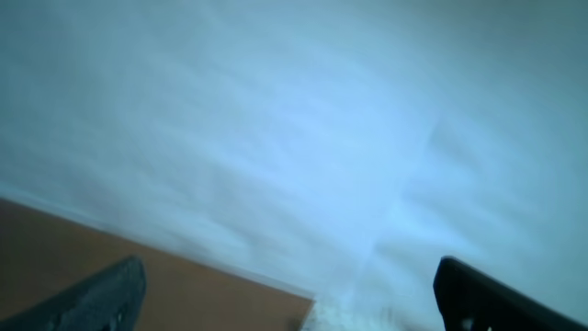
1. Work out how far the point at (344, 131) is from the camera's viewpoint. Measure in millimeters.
roughly 584 millimeters
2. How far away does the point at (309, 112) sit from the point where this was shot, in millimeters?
roughly 570 millimeters
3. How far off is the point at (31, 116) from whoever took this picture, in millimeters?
roughly 555 millimeters
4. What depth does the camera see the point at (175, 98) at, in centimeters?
roughly 55.2 centimeters
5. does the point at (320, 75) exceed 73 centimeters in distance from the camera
no
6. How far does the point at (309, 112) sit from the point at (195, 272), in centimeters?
roughly 39.7 centimeters
